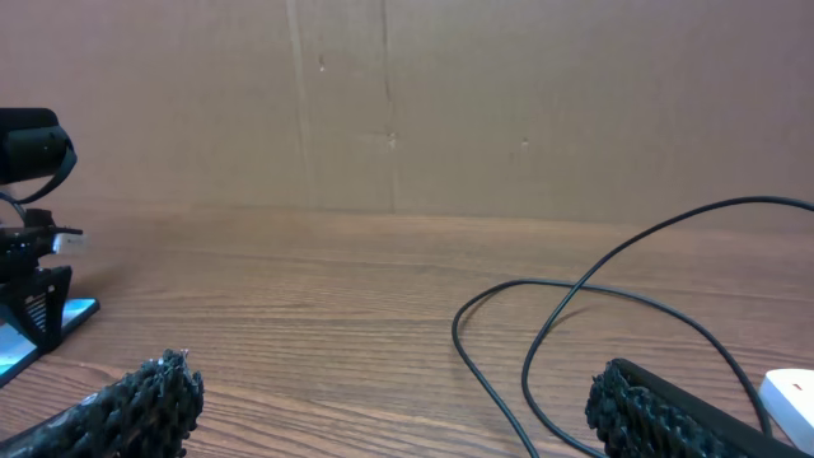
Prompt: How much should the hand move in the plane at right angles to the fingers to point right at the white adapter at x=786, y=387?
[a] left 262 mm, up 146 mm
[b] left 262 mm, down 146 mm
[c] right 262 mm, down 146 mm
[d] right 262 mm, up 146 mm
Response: c

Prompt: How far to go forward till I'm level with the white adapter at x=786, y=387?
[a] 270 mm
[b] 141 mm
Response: b

